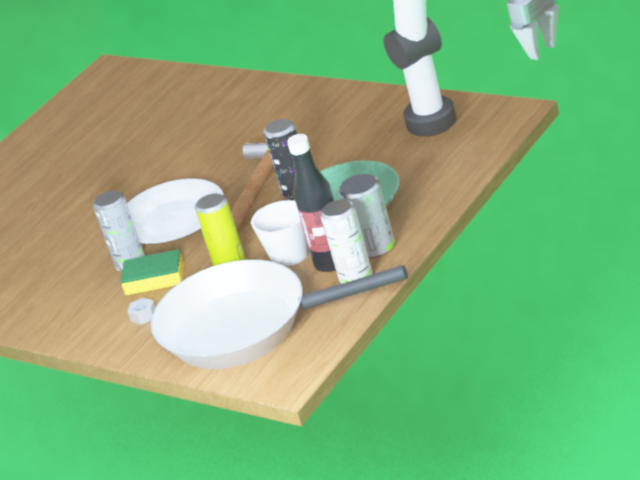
(1) depth of the spot at pixel x=208, y=365
(a) 146 cm
(b) 277 cm
Solution: (b) 277 cm
(2) Estimate the camera's range to the can located at x=117, y=227.
(a) 156 cm
(b) 1117 cm
(c) 579 cm
(d) 301 cm
Solution: (d) 301 cm
(3) Let me check the distance from the sponge located at x=152, y=272 to the plate located at x=169, y=209.
(a) 23 cm
(b) 35 cm
Solution: (a) 23 cm
(4) How far into the scene is the sponge located at x=152, y=272, counting from the camera?
(a) 170 cm
(b) 55 cm
(c) 97 cm
(d) 299 cm
Solution: (d) 299 cm
(5) Of the plate located at x=169, y=209 and the spot at pixel x=353, y=422, which is a longer way from the camera?
(a) the spot at pixel x=353, y=422
(b) the plate located at x=169, y=209
Solution: (a) the spot at pixel x=353, y=422
(6) What is the direct line distance between the spot at pixel x=194, y=332 and the spot at pixel x=588, y=185?
(a) 159 cm
(b) 230 cm
Solution: (a) 159 cm
